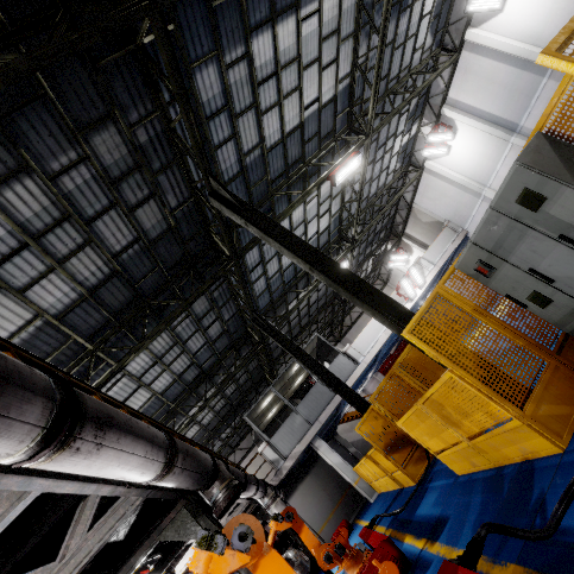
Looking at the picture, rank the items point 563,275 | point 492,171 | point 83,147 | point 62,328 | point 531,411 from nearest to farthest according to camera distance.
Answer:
1. point 563,275
2. point 531,411
3. point 83,147
4. point 62,328
5. point 492,171

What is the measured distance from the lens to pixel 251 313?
16.0m

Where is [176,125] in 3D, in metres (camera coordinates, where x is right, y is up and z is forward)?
(-2.64, 3.90, 8.82)

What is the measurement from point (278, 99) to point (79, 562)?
1106 cm

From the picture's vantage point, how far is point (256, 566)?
3.81m

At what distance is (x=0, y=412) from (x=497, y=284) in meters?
5.48

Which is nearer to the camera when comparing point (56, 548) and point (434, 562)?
point (56, 548)

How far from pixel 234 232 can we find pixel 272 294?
6.82 m

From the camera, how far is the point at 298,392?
32980 mm

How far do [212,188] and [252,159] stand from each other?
9.89ft

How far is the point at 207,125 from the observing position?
9543mm

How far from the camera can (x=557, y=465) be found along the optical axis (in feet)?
15.1

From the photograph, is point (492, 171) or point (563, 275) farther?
point (492, 171)

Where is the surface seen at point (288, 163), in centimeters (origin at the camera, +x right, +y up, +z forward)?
(4, 450, 1334)

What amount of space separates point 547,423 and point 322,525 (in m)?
20.0

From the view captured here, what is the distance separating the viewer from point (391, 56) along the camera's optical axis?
14638mm

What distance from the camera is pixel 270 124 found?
11.4m

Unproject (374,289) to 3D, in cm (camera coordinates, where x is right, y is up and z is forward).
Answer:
(180, -1, 777)

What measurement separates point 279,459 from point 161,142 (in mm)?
16142

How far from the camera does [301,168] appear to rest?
1416cm

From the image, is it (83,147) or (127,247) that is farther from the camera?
(127,247)

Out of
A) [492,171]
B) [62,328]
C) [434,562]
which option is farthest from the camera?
[492,171]

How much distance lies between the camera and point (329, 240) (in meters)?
21.1
